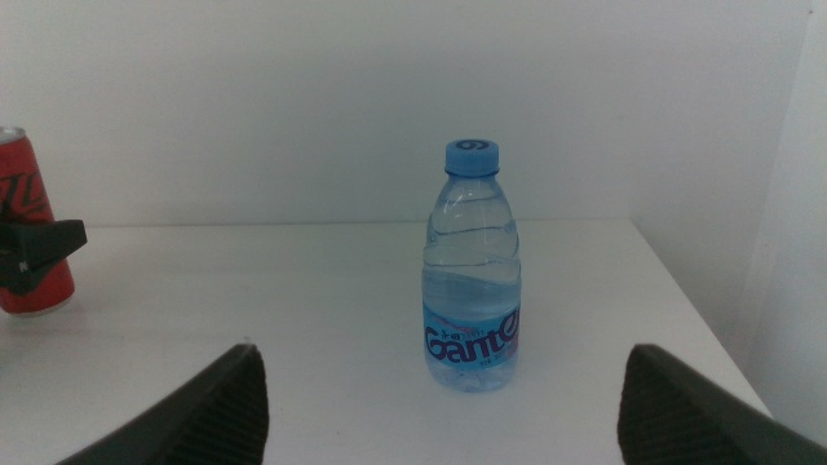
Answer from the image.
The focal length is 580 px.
Would the gripper need to open less wide for the bottle located at (472, 282) than for the blue cap located at (472, 154)?

no

Suppose the bottle located at (472, 282) gets the label 'smaller item' and the blue cap located at (472, 154) gets 'larger item'. Is that labeling mistaken?

yes

Scrolling through this picture from its upper end, which of the blue cap located at (472, 154) or the bottle located at (472, 282) do you come across first?

the blue cap

If paint floods the photo upward from the bottom, does the blue cap located at (472, 154) stay clear of it longer than the bottle located at (472, 282)?

yes

